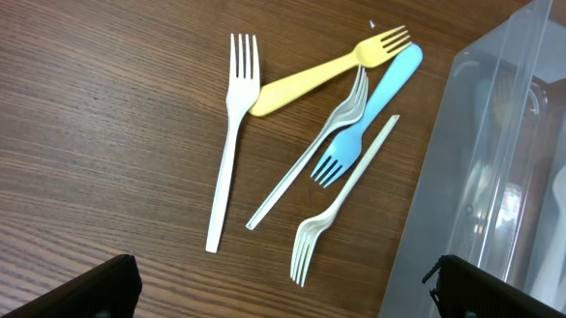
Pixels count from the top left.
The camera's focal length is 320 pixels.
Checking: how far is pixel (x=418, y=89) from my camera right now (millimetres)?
about 288 millimetres
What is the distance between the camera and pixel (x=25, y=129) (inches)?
about 9.0 inches
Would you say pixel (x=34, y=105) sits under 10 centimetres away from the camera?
no
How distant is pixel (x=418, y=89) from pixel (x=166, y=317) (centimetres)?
about 28.5 centimetres
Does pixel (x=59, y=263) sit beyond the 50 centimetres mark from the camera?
no
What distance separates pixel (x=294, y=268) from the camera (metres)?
about 0.253 metres
